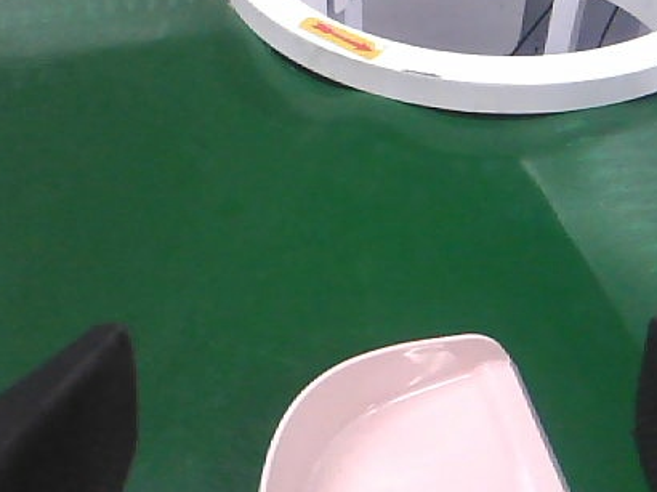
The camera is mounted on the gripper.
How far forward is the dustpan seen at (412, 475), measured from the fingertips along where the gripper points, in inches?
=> approx. 9.6 inches
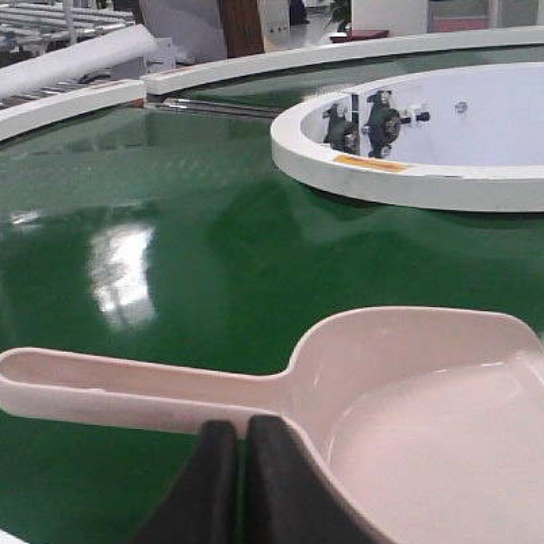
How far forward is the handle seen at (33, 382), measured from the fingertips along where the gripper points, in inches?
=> approx. 5.6 inches
